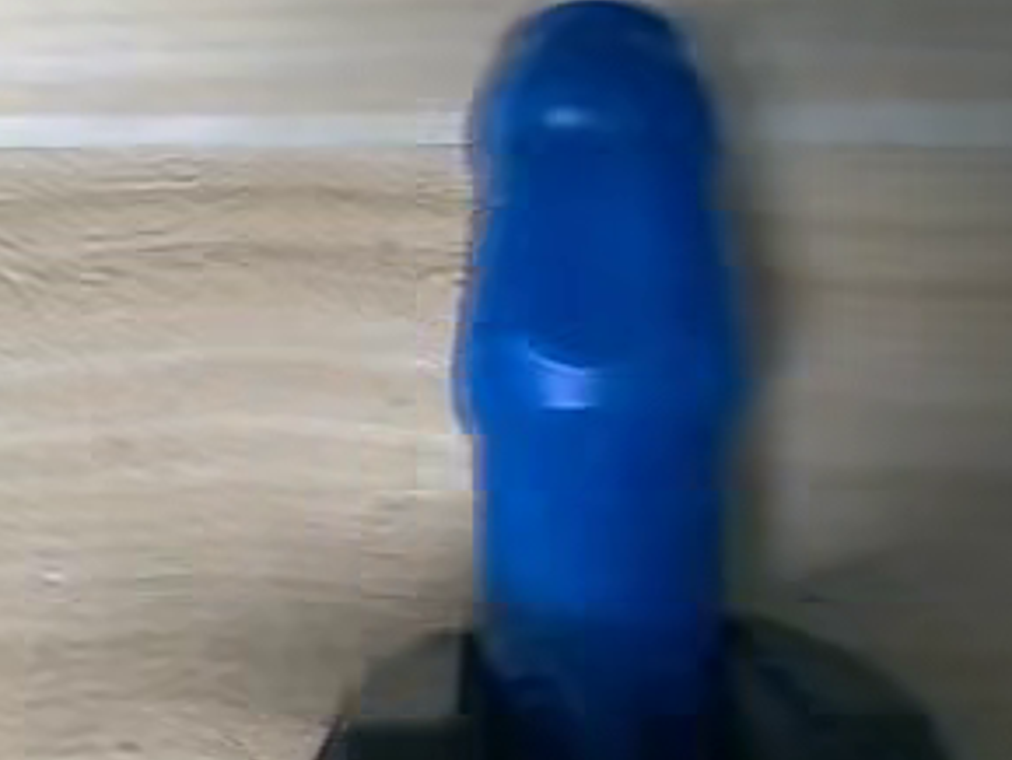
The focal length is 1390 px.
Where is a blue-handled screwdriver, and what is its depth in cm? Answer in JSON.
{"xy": [597, 586], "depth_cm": 8.9}
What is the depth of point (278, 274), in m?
0.118
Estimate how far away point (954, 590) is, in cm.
10.3
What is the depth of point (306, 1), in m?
0.125
